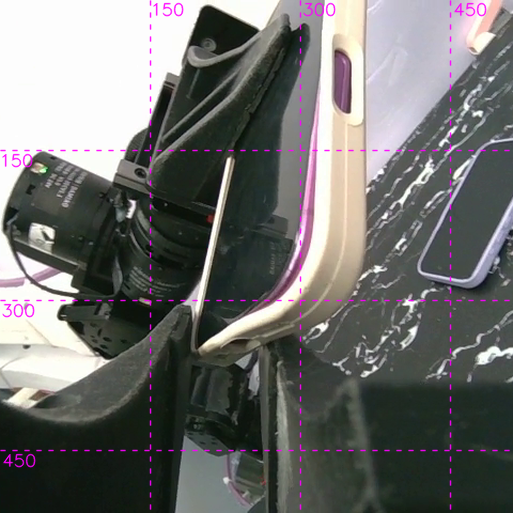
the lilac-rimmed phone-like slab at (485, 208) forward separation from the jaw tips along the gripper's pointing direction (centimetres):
22.0
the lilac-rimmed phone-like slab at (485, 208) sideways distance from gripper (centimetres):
right 22.5
